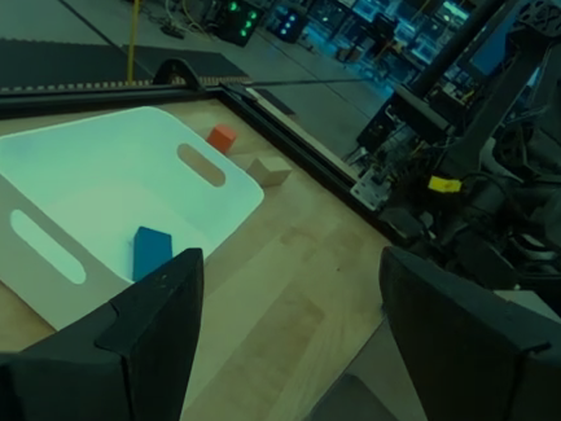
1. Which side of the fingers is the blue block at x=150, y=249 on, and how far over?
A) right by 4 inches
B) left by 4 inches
B
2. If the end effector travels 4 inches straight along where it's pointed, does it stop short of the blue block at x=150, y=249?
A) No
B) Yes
B
